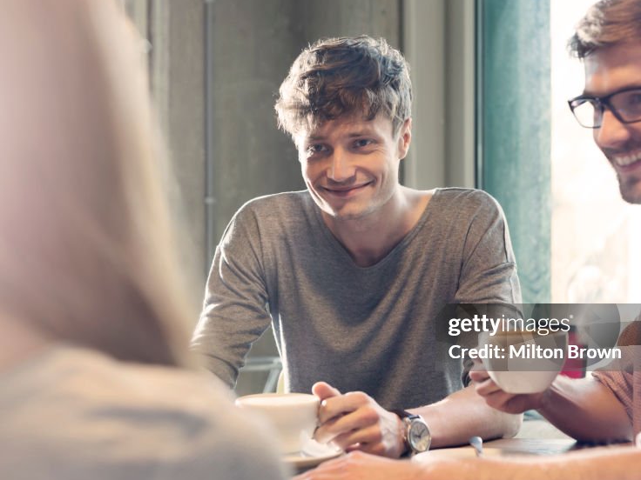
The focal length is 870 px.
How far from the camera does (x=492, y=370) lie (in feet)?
2.60

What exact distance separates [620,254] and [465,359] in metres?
0.56

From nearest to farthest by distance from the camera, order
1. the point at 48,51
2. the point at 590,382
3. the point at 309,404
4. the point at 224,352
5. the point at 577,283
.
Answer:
the point at 48,51 < the point at 309,404 < the point at 590,382 < the point at 224,352 < the point at 577,283

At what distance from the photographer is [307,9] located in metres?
2.02

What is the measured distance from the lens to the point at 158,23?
1871mm

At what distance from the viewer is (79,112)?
31 centimetres

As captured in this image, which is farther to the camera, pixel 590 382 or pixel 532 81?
pixel 532 81

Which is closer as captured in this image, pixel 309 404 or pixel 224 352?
pixel 309 404

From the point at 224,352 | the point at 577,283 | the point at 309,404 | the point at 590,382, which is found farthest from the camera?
the point at 577,283

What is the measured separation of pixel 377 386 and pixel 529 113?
0.86m

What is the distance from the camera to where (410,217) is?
1297mm

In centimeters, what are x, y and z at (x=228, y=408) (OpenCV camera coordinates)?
(-3, 6, 30)

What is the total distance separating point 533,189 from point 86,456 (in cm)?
166

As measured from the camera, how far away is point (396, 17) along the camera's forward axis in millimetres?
1920

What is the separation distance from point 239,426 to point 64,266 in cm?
8

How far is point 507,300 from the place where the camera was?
3.72 ft

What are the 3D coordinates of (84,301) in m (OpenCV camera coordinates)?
(-0.08, 0.02, 0.30)

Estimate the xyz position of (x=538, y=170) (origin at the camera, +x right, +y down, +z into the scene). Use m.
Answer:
(0.46, -0.15, 1.83)

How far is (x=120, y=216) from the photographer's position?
0.32 meters

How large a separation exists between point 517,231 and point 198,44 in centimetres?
82

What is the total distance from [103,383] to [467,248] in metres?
0.98

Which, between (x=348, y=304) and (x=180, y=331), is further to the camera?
(x=348, y=304)

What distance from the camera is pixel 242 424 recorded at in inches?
11.5
